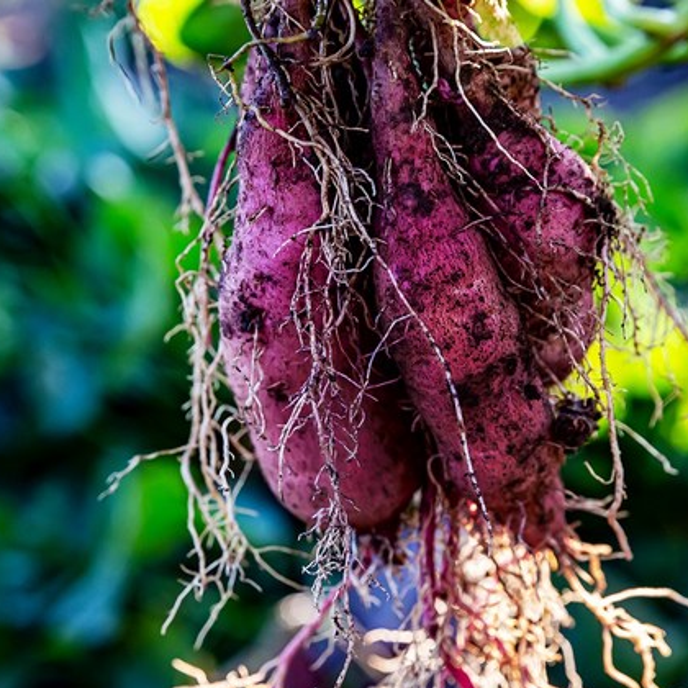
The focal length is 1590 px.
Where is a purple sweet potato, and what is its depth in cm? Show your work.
Pixel: (289, 323)
Endpoints: (254, 58), (353, 525)
Size in the image = √((353 - 254)² + (525 - 58)²) = 477 px
Actual size ≈ 15.0 cm
Depth = focal length · actual size / size in the image = 1590 · 15.0 / 477 = 50.0 cm
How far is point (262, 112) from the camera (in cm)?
48.8
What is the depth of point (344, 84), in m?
0.501
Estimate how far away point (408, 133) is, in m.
0.478
